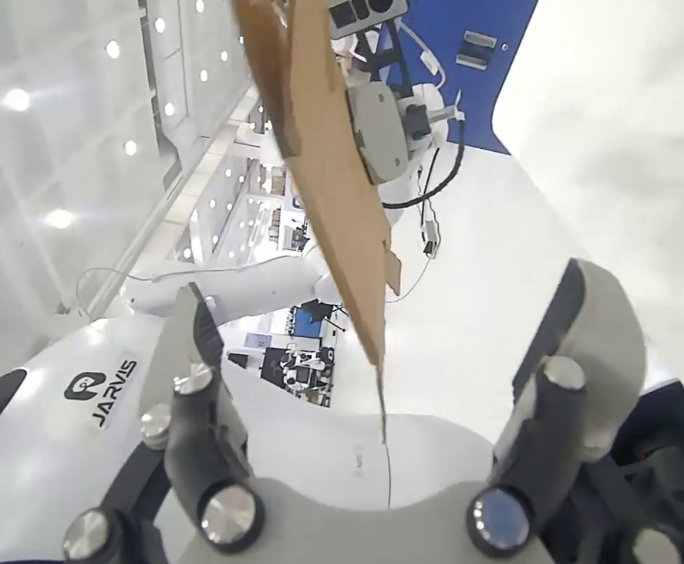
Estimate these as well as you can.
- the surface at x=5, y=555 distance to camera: 0.28 m
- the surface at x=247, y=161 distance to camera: 6.19 m
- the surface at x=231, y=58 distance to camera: 6.29 m
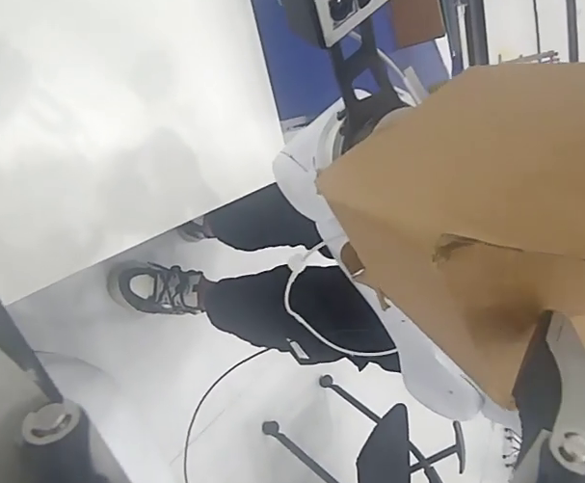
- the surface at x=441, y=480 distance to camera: 2.02 m
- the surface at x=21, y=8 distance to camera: 0.39 m
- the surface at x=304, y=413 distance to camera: 1.94 m
